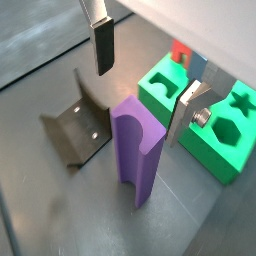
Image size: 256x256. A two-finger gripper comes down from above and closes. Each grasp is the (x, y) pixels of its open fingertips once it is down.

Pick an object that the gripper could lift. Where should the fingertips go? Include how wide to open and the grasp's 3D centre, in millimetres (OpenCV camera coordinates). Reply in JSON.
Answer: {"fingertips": [[109, 125], [167, 147]], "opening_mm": 79, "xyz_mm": [16, 7, 205]}

